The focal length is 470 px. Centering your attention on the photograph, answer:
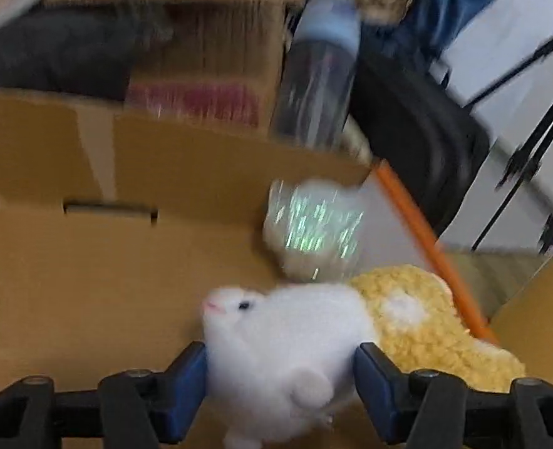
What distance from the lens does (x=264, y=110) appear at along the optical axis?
1.407 ft

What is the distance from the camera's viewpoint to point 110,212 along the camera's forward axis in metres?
0.269

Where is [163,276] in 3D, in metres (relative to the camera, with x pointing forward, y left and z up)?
(0.252, 0.062, -0.028)

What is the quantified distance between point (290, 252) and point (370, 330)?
4.17 inches

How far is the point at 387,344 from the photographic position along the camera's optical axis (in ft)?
0.523

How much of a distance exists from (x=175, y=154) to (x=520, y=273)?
359 mm

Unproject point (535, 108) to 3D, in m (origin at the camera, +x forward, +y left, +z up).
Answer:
(1.053, -0.666, 0.304)

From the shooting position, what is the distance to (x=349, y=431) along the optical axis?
0.215 meters

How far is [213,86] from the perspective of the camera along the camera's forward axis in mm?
406

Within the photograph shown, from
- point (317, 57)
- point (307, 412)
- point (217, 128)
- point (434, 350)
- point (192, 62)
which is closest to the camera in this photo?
point (307, 412)

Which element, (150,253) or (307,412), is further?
(150,253)

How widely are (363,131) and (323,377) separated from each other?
345mm

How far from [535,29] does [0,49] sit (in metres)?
1.140

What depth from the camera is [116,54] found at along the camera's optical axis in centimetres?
25.5

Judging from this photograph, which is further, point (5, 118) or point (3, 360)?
point (5, 118)

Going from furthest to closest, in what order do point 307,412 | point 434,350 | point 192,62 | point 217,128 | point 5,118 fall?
point 192,62 → point 217,128 → point 5,118 → point 434,350 → point 307,412

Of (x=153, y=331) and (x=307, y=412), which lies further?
(x=153, y=331)

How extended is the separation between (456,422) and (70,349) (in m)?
0.177

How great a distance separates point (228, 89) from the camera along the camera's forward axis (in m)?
0.411

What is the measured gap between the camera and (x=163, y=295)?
0.242 meters

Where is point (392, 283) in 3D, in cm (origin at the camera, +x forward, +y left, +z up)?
(17.7, -4.5, -2.3)

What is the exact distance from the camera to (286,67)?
43.9 centimetres

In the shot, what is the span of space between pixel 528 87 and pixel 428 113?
2.881ft
